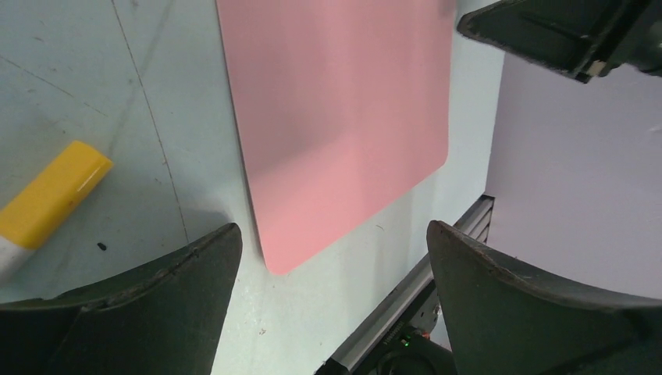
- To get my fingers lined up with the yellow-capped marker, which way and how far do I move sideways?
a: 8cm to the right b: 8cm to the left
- b
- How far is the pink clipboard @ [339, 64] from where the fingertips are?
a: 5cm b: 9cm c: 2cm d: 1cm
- b
